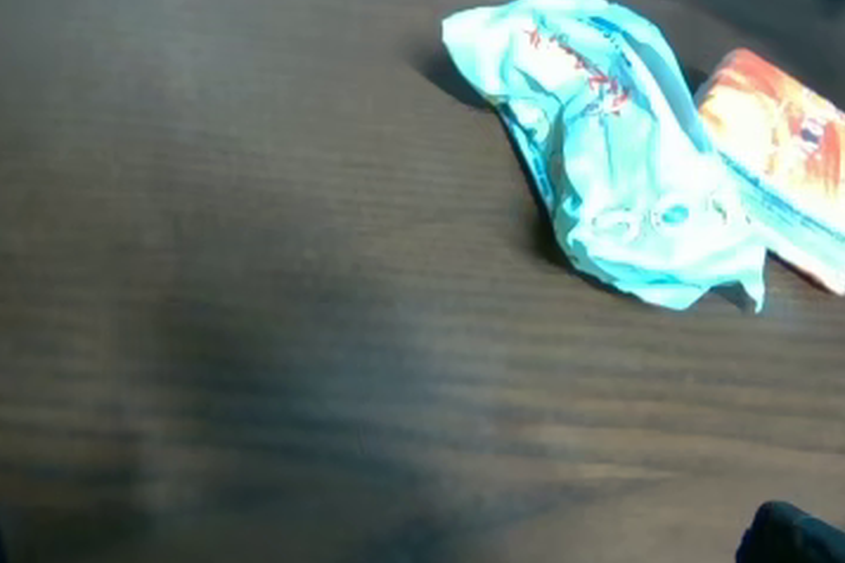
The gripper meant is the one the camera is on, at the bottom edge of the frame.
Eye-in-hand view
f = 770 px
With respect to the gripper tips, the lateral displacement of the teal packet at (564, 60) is 2.3 inches right.
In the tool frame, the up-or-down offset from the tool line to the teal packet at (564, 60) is 1.2 inches up.
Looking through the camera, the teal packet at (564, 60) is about 8.9 inches away.
